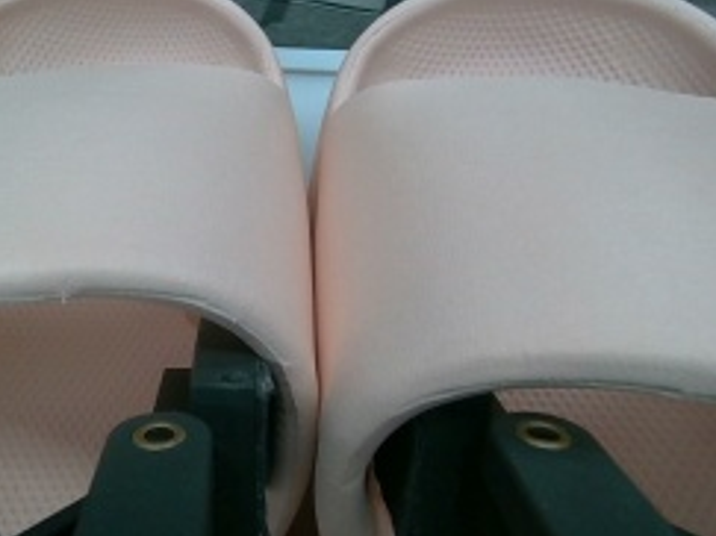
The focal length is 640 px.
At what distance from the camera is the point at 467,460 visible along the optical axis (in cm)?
7.8

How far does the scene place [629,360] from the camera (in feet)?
0.238

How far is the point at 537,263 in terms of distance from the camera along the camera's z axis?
7.9 cm

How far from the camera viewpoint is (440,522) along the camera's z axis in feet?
0.258

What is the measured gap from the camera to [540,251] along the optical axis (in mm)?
80

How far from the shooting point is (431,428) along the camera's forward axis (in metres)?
0.076

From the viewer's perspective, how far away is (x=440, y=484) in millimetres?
78

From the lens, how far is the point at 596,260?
8.0 cm
